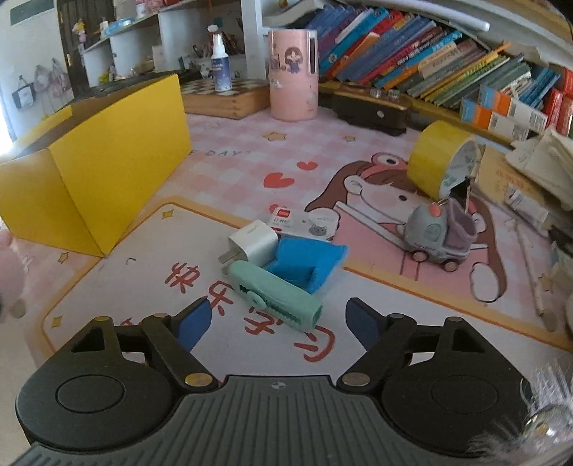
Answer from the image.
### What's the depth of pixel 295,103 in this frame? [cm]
I'd estimate 40 cm.

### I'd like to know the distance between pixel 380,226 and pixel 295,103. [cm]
Roughly 28 cm in a straight line.

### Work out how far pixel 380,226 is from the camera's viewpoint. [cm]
Roughly 23 cm from the viewpoint.

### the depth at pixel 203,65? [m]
Around 0.72 m.

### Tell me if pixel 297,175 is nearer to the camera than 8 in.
No

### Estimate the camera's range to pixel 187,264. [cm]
The camera is 21 cm from pixel 187,264.

